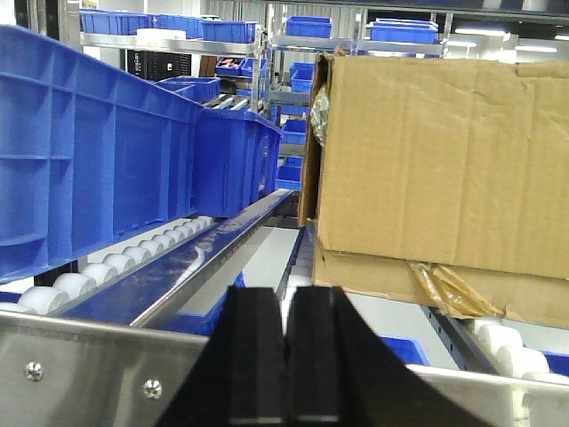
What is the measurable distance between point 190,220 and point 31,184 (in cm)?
36.3

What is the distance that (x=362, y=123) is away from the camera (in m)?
0.355

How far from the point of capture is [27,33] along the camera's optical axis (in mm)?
282

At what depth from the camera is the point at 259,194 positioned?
0.843 meters

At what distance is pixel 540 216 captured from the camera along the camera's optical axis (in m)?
0.331

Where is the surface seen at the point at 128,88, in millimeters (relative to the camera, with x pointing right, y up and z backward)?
(-150, 103, -425)

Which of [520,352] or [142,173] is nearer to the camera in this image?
[520,352]

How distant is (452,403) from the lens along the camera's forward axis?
69 millimetres

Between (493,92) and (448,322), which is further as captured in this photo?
(448,322)

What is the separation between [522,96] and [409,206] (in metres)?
0.114

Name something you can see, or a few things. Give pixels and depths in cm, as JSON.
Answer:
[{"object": "cardboard box", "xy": [444, 168], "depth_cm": 34.3}, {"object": "steel rail", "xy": [98, 373], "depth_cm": 20.5}]

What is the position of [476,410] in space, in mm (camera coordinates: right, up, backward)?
(88, -100, -206)

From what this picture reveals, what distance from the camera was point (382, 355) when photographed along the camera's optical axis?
3.26 inches

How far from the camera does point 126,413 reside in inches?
8.02

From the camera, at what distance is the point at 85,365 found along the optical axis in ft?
0.677

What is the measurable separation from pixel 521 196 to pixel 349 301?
278mm

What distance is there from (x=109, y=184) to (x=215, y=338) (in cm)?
34.8

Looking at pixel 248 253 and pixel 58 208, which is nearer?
pixel 58 208
